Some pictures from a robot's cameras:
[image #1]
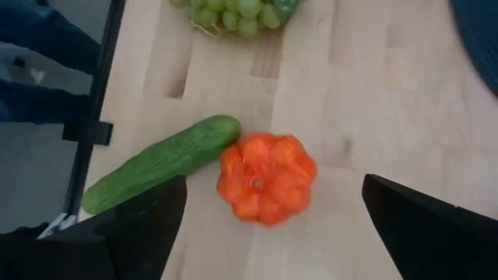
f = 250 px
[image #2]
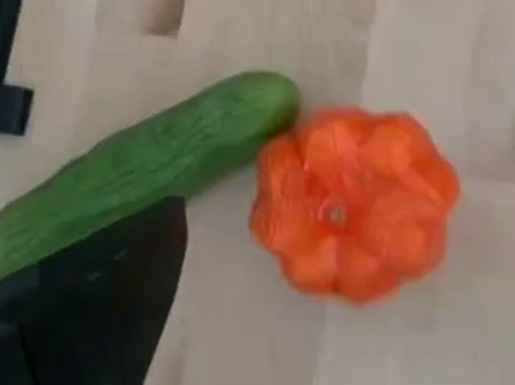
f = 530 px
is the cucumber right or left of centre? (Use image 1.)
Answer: Left
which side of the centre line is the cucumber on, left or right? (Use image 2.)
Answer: Left
